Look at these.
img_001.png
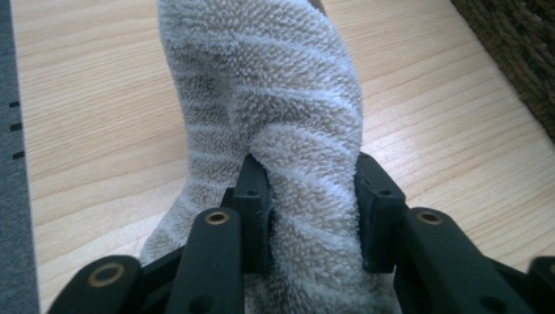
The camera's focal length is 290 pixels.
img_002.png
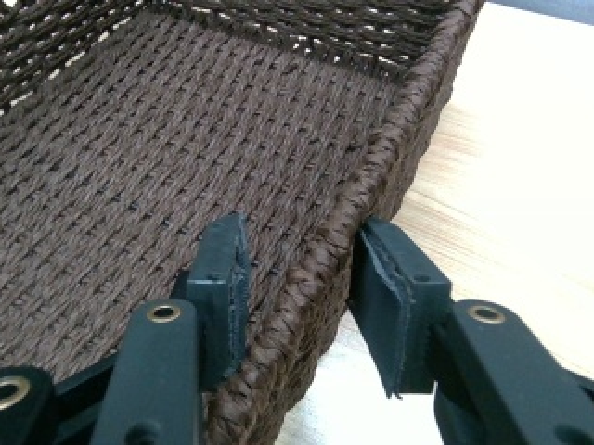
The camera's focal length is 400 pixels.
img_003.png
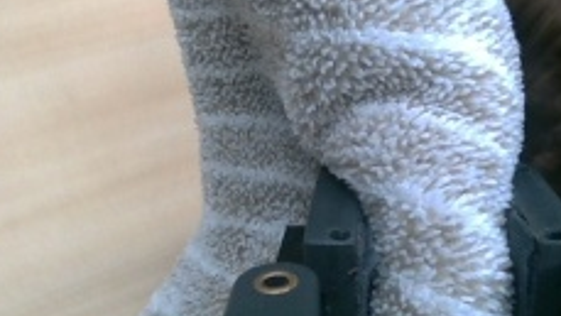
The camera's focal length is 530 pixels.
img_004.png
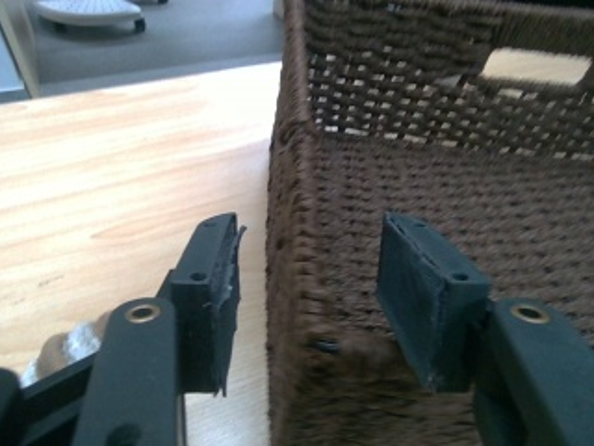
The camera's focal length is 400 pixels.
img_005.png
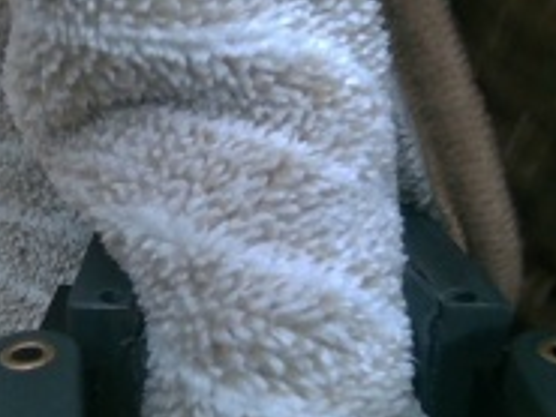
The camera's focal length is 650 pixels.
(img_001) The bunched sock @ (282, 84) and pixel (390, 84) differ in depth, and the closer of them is the bunched sock @ (282, 84).
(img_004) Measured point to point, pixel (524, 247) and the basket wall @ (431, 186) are 76 millimeters apart.
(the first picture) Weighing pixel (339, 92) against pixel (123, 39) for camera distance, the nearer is pixel (339, 92).
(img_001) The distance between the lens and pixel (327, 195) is 83 millimeters.
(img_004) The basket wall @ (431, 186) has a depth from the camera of 317 millimeters.
